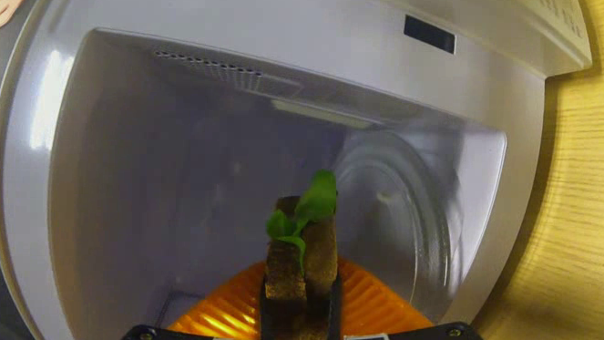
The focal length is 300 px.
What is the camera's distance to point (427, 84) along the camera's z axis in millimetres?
100

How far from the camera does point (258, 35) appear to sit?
8.4 cm

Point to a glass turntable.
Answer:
(396, 214)

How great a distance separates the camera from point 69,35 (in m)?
0.067

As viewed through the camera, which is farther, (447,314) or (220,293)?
(447,314)

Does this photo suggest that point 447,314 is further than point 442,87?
Yes

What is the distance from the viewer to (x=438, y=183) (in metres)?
0.149

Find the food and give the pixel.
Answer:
[318,198]

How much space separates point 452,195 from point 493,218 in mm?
27

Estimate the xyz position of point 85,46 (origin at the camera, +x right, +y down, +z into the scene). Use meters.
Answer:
(-0.073, -0.045, 0.071)

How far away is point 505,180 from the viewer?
119 mm

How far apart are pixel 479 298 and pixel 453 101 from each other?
125 mm

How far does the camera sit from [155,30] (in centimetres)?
7.6

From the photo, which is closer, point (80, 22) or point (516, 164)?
point (80, 22)

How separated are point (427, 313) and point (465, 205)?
0.232 ft

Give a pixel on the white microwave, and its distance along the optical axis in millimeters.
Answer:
[256, 0], 80 millimeters

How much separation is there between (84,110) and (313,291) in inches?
4.55

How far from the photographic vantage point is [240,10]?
0.080 m

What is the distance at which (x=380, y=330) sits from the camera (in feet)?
0.266

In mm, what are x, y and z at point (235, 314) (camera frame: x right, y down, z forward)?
(-23, 58, 91)
